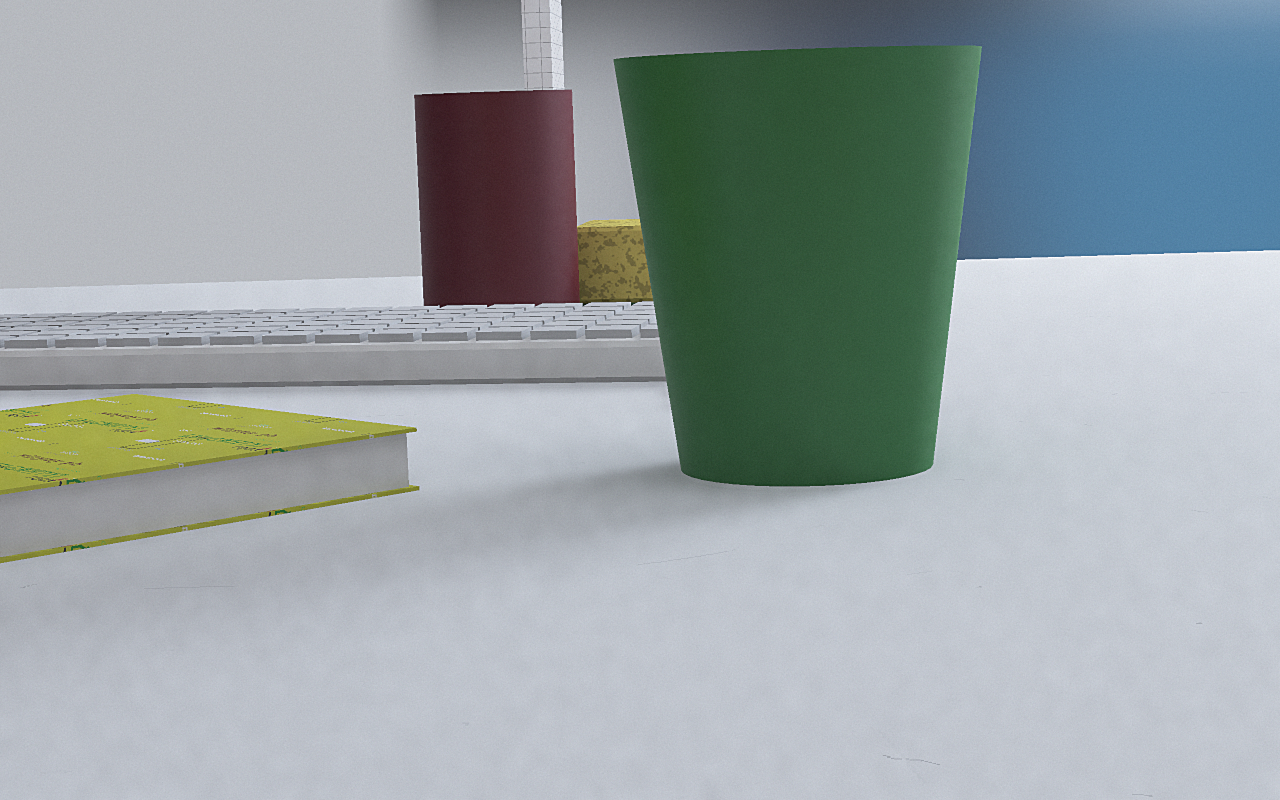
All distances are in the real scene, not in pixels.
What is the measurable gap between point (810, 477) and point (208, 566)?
150mm

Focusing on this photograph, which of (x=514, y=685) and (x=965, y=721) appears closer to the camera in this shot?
(x=965, y=721)

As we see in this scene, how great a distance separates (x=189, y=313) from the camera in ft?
2.974

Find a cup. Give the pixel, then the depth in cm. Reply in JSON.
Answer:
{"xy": [802, 251], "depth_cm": 53.5}

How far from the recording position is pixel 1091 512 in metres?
0.503

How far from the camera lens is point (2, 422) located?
0.598m

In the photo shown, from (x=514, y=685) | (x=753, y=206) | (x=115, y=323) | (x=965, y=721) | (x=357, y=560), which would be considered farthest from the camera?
(x=115, y=323)

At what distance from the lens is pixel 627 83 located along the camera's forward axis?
55.5 cm

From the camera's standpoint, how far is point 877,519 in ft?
1.650

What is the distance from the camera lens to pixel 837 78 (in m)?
0.526

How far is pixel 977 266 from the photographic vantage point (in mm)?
1256

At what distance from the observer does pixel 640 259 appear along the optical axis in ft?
3.337

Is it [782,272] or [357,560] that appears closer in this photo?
[357,560]

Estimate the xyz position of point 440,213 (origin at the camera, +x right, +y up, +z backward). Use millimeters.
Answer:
(-84, 78, -969)

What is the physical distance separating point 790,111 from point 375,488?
0.134m

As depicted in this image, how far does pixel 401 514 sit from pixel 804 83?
135mm

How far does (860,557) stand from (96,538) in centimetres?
16.8

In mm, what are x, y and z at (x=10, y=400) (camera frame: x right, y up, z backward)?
(-213, 0, -780)
